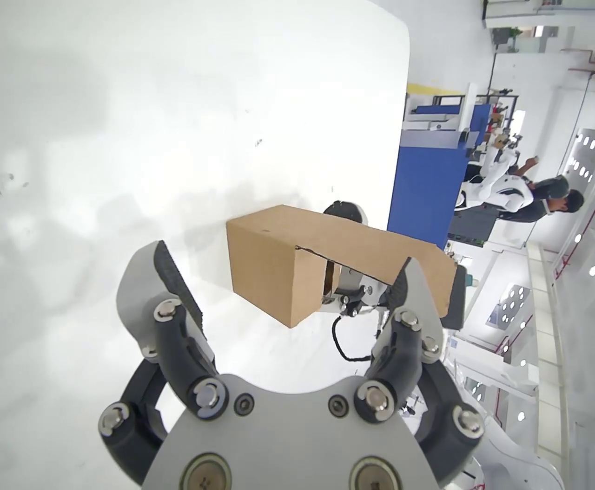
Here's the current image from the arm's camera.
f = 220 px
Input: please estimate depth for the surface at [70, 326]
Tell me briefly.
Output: The estimated depth of the surface at [70, 326] from the camera is 13.2 centimeters.
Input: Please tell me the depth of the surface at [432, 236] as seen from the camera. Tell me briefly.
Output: The estimated depth of the surface at [432, 236] from the camera is 106.0 centimeters.
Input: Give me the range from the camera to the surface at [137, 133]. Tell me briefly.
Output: The surface at [137, 133] sits 13.2 centimeters from the camera.
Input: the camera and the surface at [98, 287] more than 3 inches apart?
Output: yes
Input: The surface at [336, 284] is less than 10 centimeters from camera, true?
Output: no
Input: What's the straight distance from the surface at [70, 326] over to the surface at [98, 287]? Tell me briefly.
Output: The surface at [70, 326] and the surface at [98, 287] sit about 2.9 centimeters from each other.
